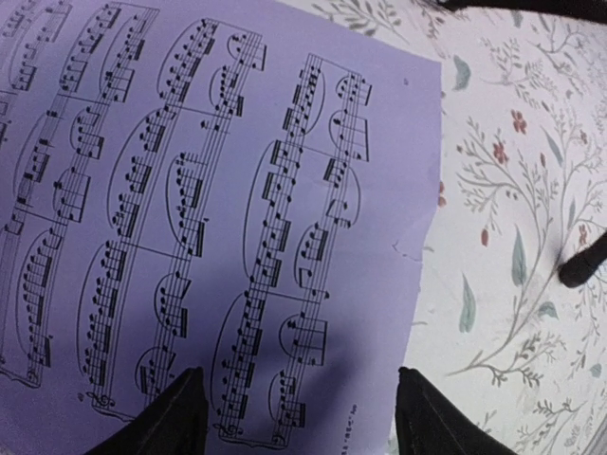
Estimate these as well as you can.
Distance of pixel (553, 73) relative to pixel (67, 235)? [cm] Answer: 32.8 centimeters.
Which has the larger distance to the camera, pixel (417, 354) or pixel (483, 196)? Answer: Pixel (483, 196).
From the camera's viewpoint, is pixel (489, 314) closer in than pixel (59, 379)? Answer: Nope.
